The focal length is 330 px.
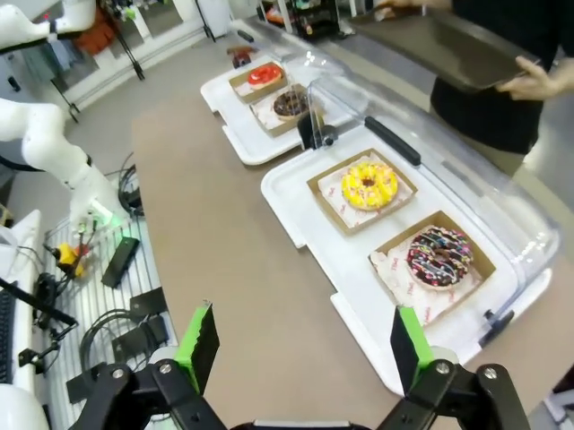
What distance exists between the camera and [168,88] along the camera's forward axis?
9.095ft

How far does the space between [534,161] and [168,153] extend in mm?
1933

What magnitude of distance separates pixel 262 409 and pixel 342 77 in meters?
0.510

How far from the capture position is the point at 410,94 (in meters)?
2.008

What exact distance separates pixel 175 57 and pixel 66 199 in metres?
2.068

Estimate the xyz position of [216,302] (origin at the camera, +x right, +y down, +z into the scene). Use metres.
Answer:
(-0.121, 0.129, 0.503)

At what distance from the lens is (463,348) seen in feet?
1.181

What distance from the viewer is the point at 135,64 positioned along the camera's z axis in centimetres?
313.1

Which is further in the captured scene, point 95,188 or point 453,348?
point 95,188

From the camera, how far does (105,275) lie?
772mm

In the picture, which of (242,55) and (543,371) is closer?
(543,371)

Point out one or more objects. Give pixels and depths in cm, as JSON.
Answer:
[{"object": "dark sprinkled donut", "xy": [439, 256], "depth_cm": 41.6}]

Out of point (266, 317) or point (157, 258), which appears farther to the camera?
point (157, 258)

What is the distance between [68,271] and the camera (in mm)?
764

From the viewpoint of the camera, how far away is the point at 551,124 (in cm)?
165.2

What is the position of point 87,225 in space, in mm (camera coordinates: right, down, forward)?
(-610, 9, 841)

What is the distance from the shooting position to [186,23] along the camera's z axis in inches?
123.13

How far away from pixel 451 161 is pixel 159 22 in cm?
381.2
